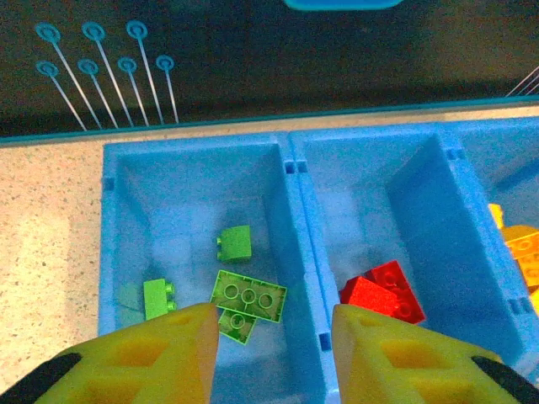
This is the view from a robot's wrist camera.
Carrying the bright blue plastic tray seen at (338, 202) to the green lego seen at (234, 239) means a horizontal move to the left in the frame.
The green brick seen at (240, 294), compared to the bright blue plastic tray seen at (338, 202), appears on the left side in the image.
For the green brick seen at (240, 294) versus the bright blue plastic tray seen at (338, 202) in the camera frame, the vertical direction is down.
